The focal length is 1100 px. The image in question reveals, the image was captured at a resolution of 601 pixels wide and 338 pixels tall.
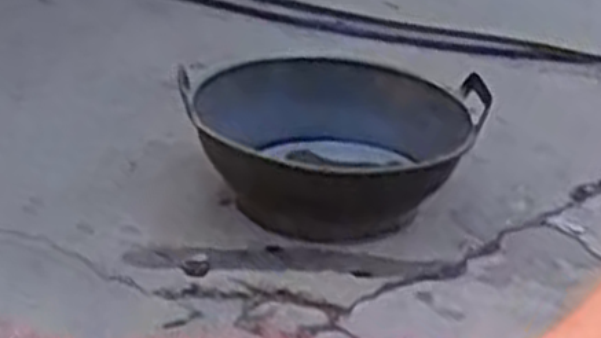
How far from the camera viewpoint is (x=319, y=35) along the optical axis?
81.46 inches

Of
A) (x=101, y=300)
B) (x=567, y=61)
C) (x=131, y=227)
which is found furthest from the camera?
(x=567, y=61)

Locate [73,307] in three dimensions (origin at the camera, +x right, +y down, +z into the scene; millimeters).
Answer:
(-238, 145, 1148)

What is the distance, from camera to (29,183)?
4.797 feet

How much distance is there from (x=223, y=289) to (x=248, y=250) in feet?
0.31

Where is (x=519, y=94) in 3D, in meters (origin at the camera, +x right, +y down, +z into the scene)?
(0.379, -0.130, 1.909)

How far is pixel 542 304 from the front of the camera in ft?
4.20

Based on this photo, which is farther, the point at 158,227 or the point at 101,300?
the point at 158,227

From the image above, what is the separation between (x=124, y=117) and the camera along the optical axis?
173.0 cm

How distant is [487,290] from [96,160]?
1.972 feet

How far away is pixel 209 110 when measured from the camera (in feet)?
4.76

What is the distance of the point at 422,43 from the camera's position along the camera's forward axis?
6.744ft

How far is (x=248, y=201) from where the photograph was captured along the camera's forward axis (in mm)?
1381

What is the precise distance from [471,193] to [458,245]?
16.7 cm

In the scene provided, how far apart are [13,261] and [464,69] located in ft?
3.35

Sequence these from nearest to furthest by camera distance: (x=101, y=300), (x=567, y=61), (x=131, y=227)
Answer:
1. (x=101, y=300)
2. (x=131, y=227)
3. (x=567, y=61)

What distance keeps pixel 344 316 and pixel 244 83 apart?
1.428ft

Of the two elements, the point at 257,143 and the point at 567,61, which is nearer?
the point at 257,143

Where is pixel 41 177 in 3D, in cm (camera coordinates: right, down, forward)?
(-35.0, 1.2, 148.6)

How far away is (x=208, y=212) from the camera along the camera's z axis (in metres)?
1.42

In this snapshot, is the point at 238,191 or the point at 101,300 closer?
the point at 101,300

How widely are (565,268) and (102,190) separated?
2.008 ft

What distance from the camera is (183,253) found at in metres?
1.33
